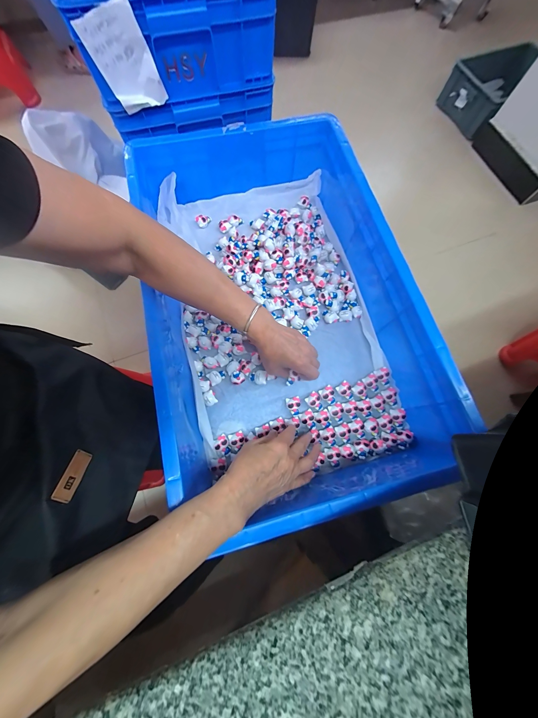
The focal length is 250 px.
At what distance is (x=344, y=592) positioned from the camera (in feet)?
0.58

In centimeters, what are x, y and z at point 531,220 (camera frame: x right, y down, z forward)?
(129.1, -68.1, 121.4)

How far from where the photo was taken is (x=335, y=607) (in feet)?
0.57

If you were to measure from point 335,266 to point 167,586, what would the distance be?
1.834 feet

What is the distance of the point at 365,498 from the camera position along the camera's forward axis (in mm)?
288

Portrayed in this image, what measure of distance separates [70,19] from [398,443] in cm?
92.8

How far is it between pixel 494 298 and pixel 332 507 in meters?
1.30

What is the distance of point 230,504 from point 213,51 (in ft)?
2.82

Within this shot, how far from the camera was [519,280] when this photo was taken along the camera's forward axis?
102.8cm

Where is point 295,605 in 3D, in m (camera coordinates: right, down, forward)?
(0.019, 0.178, 0.179)

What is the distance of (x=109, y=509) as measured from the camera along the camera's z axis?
0.31m

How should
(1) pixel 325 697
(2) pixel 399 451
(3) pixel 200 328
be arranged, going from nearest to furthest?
(1) pixel 325 697 < (2) pixel 399 451 < (3) pixel 200 328

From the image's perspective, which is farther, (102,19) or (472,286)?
(472,286)

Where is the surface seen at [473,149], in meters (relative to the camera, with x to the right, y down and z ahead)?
(1.106, -1.128, 1.334)

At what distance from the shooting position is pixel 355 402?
0.44 metres

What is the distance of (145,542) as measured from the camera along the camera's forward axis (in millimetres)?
227

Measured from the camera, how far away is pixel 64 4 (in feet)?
1.37

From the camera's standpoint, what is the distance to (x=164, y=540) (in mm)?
229

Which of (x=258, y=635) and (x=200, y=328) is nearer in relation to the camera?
(x=258, y=635)

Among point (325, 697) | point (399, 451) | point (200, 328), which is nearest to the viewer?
point (325, 697)

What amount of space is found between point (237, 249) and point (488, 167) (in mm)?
1634

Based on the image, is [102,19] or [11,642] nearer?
[11,642]

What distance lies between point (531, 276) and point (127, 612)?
1.52 m
